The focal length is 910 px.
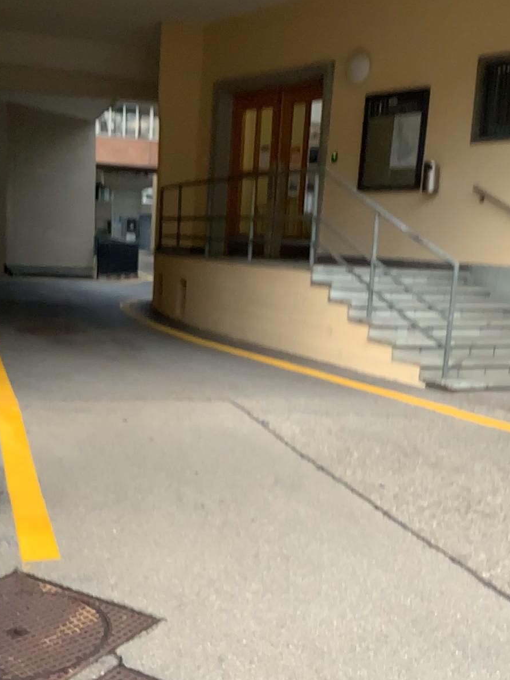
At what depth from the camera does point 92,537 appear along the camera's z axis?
383 cm

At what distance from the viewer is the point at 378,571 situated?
3.70m

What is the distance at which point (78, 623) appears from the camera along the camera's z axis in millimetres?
3068

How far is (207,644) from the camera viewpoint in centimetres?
300

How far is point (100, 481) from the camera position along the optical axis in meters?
4.51

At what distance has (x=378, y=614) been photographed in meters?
3.30

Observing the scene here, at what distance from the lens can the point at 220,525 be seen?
4.07 metres

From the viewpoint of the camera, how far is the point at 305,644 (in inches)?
120
